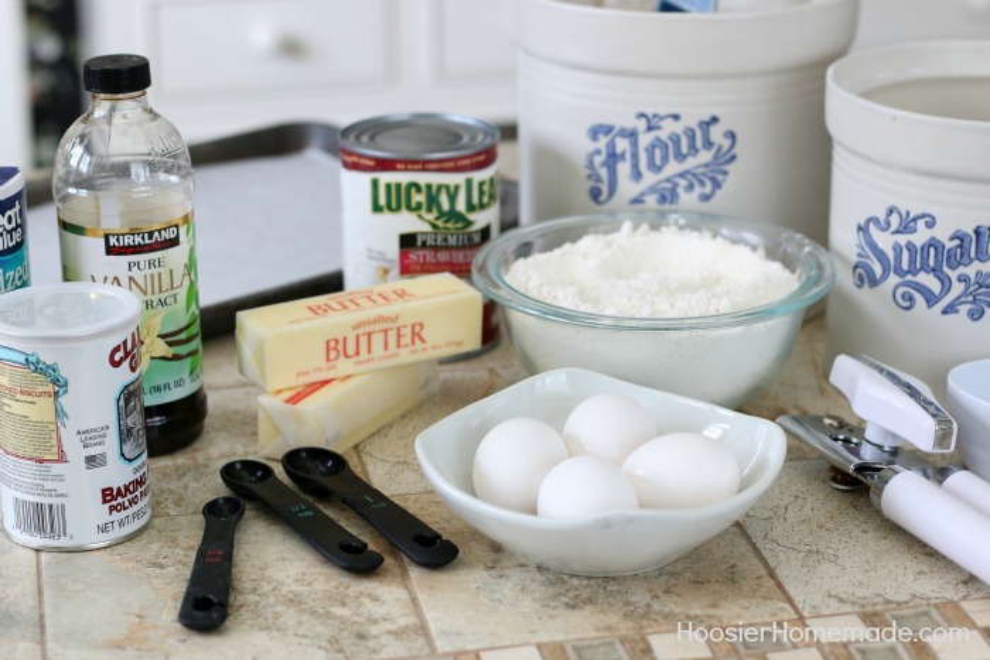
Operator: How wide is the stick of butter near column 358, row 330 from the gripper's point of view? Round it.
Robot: Around 4 centimeters, I'd say.
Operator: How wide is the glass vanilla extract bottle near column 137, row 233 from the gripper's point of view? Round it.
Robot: Around 6 centimeters, I'd say.
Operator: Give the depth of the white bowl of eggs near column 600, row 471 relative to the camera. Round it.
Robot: Around 85 centimeters.
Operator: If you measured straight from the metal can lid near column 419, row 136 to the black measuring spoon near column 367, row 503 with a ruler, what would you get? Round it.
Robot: Around 25 centimeters.
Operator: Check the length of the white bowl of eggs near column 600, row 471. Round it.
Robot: It's 15 centimeters long.
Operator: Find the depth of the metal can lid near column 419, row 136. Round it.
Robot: Depth: 109 centimeters.
